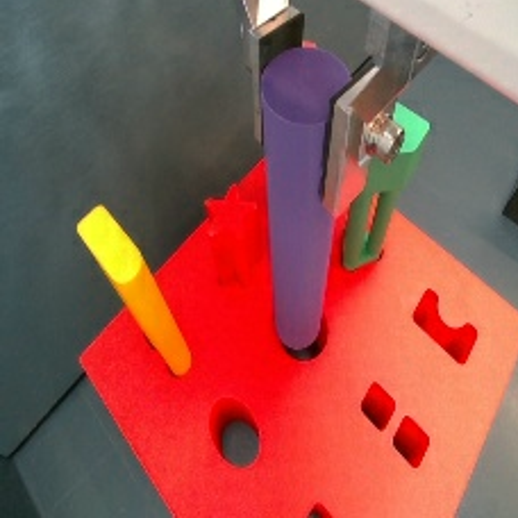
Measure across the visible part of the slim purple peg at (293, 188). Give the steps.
True span ~ 14.0 cm
Edges: (278, 333), (308, 51)
Span in pixels = sqrt((308 - 278)**2 + (333 - 51)**2) = 284 px
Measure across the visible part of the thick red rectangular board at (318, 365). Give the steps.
True span ~ 30.0 cm
Edges: (82, 365), (514, 365)
Span in pixels = 514 - 82 = 432 px
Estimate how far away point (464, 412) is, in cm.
23.0
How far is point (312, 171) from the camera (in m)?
0.136
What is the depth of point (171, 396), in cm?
23.7
